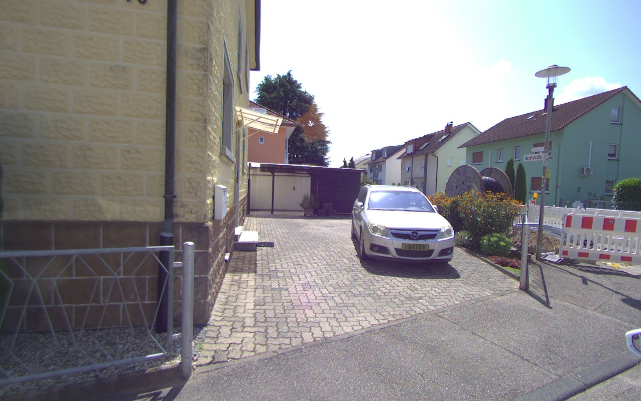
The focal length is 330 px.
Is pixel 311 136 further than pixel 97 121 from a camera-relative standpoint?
Yes

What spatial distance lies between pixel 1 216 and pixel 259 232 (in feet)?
21.4

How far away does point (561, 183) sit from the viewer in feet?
83.3

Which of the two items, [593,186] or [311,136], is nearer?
[593,186]

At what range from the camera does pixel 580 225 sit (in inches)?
290

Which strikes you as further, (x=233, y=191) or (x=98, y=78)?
(x=233, y=191)

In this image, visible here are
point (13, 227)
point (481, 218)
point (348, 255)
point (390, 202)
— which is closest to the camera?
point (13, 227)

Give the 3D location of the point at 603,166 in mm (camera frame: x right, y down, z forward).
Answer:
(22437, -2821, 26266)

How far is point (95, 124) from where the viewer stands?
2.94m

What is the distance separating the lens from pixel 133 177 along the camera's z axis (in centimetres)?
307

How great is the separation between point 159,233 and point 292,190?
16043 millimetres

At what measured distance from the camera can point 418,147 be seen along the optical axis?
4817 centimetres

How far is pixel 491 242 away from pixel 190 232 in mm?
6580

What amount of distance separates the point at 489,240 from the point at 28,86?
791 cm

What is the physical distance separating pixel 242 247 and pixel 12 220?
13.7 ft

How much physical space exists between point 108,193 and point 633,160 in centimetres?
3619

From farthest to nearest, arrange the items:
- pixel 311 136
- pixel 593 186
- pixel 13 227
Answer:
pixel 311 136, pixel 593 186, pixel 13 227

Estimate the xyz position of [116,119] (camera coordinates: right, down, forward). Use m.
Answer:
(-1.89, -0.74, 3.01)

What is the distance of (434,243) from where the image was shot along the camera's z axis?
5.76 m

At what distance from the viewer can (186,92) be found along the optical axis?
10.2 feet

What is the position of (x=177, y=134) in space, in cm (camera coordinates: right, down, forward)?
(-138, -62, 312)

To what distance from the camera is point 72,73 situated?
2.90m

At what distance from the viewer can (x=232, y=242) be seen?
22.4 ft
